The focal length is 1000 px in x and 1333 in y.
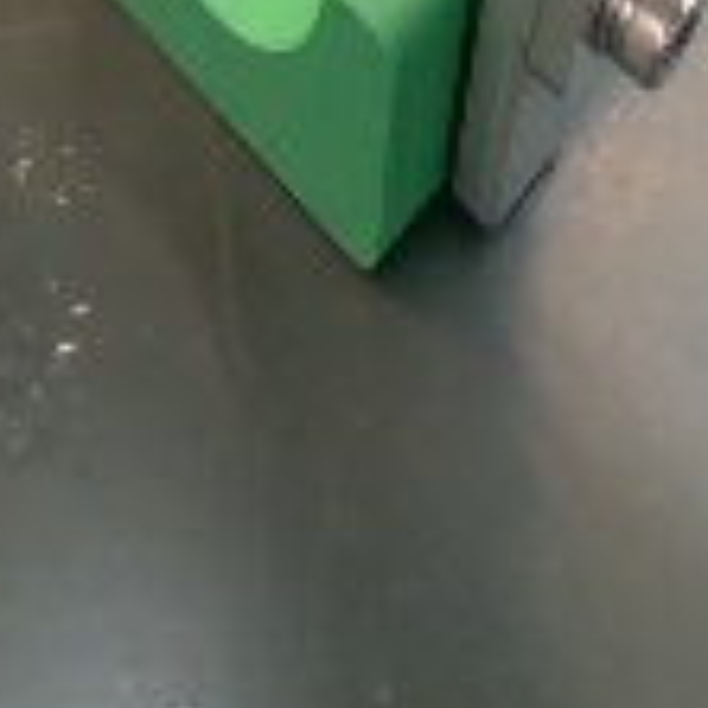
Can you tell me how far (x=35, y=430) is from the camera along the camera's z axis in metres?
0.12

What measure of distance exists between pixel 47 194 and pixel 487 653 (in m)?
0.07

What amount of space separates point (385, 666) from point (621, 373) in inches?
1.65

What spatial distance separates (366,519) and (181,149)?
4.7 centimetres

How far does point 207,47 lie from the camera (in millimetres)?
138

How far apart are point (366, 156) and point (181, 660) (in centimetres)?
5.0

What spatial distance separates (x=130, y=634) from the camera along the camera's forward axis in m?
0.12

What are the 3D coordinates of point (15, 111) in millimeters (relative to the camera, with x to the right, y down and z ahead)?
(-49, -26, 138)

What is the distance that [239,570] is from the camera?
0.12m

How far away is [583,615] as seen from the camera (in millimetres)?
120

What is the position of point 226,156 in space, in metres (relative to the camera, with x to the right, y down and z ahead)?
(-0.018, -0.021, 0.138)

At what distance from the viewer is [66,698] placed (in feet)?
0.37

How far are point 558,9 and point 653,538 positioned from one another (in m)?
0.05

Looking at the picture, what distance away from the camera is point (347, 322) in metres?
0.13

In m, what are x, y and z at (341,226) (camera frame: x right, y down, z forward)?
(-0.002, -0.013, 0.131)

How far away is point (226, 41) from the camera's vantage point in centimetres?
13.5

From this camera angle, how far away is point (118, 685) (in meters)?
0.11
